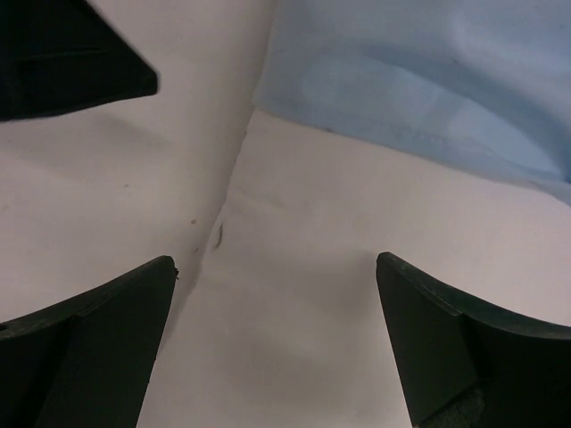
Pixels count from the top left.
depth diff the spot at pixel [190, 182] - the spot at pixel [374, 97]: 6.2cm
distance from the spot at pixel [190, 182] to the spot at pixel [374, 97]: 17.5cm
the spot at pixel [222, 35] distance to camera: 31.9cm
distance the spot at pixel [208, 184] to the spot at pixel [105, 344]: 24.1cm
